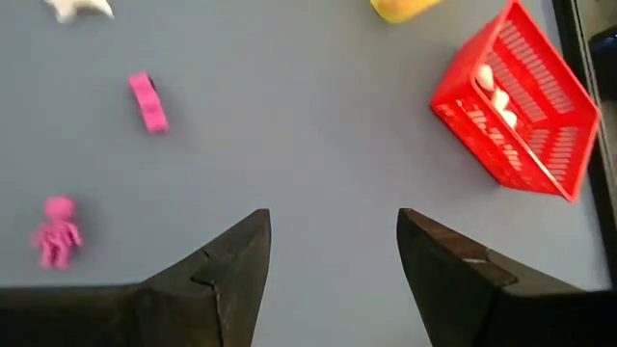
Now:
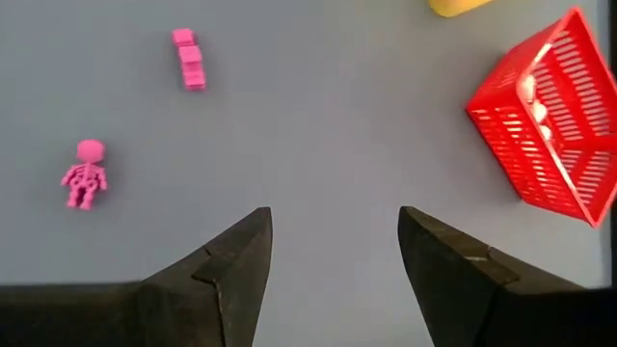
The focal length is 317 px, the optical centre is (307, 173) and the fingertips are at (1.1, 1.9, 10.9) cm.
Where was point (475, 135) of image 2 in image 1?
[444, 129]
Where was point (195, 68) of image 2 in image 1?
[154, 109]
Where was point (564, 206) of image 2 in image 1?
[540, 186]
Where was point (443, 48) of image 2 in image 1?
[399, 52]
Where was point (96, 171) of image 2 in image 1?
[68, 227]
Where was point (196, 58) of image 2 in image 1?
[154, 99]
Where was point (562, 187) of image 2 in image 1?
[535, 168]
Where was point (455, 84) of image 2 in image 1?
[416, 84]
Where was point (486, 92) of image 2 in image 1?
[446, 87]
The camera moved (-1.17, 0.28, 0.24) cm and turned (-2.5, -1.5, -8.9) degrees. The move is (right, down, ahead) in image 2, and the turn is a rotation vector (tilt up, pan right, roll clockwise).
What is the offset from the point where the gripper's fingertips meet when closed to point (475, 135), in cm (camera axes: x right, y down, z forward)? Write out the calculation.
In image 1: (444, 129)
Lens distortion: small
Without the rotation = (444, 129) rotated by (2.5, 1.5, 8.9) degrees = (461, 137)
Parallax in x = 461 − 475 = -14 px
Pixels from centre = 461 − 307 = 154 px
Depth = (focal length × move right − pixels from centre × move ahead) ÷ parallax = (317 × (-1.17) − 154 × 0.24) ÷ (-14) = (-370.89 − 36.96) ÷ (-14) = -407.85 ÷ (-14) = 29.1 cm
Right of the camera ≈ 15.6 cm
Down from the camera ≈ -3.5 cm
From the fingertips = (right, down, depth) − fingertips = (15.6, -3.5, 29.1) − (1.1, 1.9, 10.9) = (14.5, -5.4, 18.2) cm
Between the fingers? no
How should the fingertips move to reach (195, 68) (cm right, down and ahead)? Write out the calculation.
In image 1: (154, 109)
Lens distortion: small
Without the rotation = (154, 109) rotated by (2.5, 1.5, 8.9) degrees = (175, 73)
Parallax in x = 175 − 195 = -20 px
Pixels from centre = 175 − 307 = -132 px
Depth = (focal length × move right − pixels from centre × move ahead) ÷ parallax = (317 × (-1.17) − (-132) × 0.24) ÷ (-20) = (-370.89 − (-31.68)) ÷ (-20) = -339.21 ÷ (-20) = 17.0 cm
Right of the camera = (x − centre x) × depth ÷ focal length = (195 − 307) × 17.0 ÷ 317 = -6.0 cm
Down from the camera = (y − centre y) × depth ÷ focal length = (68 − 173) × 17.0 ÷ 317 = -5.6 cm
From the fingertips = (right, down, depth) − fingertips = (-6.0, -5.6, 17.0) − (1.1, 1.9, 10.9) = (-7.1, -7.5, 6.1) cm
Between the fingers? no
